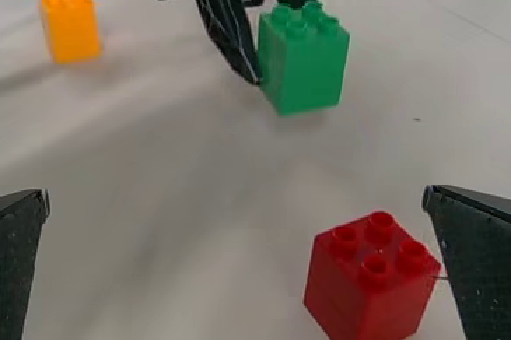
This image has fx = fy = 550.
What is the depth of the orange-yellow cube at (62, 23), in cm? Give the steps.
Physical size ≈ 3.3 cm
Opposite edges: (44, 26), (95, 19)
Size in the image = √((95 - 44)² + (26 - 19)²) = 51 px
Distance = focal length · physical size / size in the image = 550 · 3.3 / 51 = 35.6 cm
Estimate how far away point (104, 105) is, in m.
0.330
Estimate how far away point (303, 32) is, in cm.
27.9
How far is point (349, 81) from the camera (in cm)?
35.2
